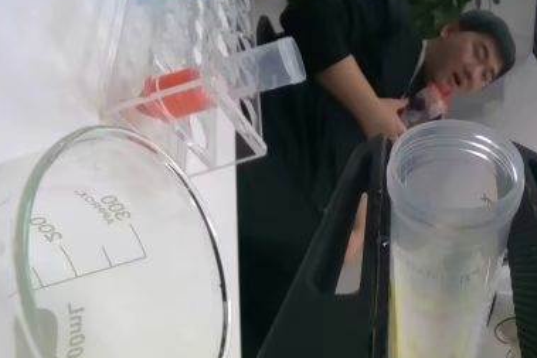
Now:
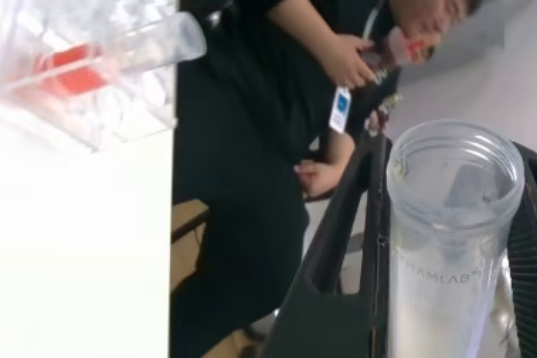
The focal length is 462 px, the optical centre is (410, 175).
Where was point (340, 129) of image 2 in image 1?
hidden
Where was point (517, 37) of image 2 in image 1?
[516, 91]
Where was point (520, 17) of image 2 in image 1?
[517, 73]
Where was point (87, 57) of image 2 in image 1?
[197, 78]
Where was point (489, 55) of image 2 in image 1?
[489, 108]
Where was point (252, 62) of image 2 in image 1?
[283, 108]
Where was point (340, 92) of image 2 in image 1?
hidden
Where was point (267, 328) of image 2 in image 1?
out of view
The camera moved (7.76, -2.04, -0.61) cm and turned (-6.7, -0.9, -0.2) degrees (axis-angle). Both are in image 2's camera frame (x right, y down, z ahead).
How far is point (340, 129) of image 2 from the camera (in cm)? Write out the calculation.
Match in image 1: hidden, so can't triangulate
Depth by eye ≈ 119.6 cm
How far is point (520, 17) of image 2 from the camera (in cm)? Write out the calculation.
Match in image 1: (517, 73)
Lens distortion: small
Corrected for the turn = (517, 73) rotated by (6.7, 0.9, 0.2) degrees = (529, 14)
Parallax in x = 529 - 520 = 9 px, too small to triangulate
Depth by eye ≈ 390.6 cm
